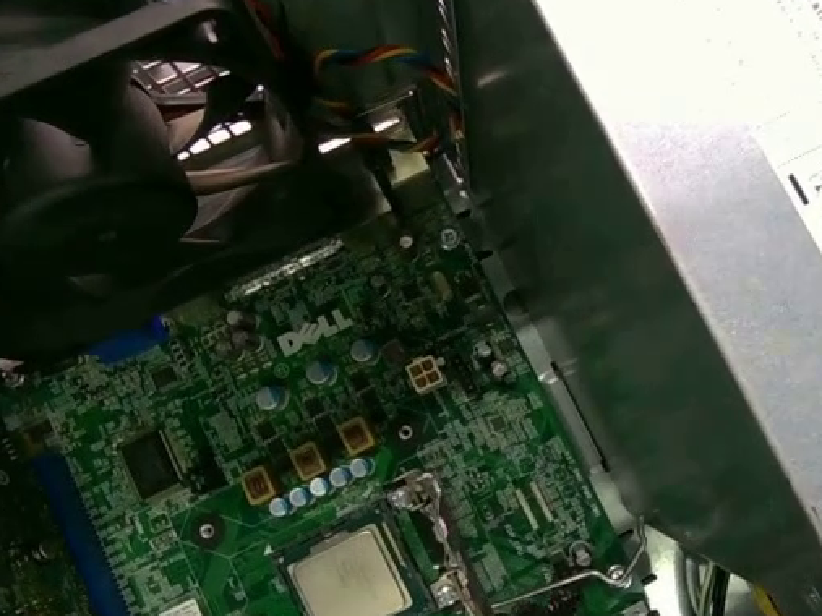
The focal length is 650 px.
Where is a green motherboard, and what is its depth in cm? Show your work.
Location: (333, 469)
Opposite edges: (121, 589), (539, 382)
Apparent size = sqrt((539 - 121)**2 + (589 - 382)**2) = 466 px
Real size ~ 15.9 cm
Depth = focal length * real size / apparent size = 650 * 15.9 / 466 = 22.2 cm
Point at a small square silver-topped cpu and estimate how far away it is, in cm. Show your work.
Location: (351, 589)
Opposite edges: (304, 607), (398, 566)
Apparent size = sqrt((398 - 304)**2 + (607 - 566)**2) = 103 px
Real size ~ 3.3 cm
Depth = focal length * real size / apparent size = 650 * 3.3 / 103 = 20.8 cm
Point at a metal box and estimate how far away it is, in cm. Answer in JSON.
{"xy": [736, 164], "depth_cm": 8.9}
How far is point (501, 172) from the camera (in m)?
0.166
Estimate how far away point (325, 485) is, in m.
0.213
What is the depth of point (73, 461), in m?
0.220
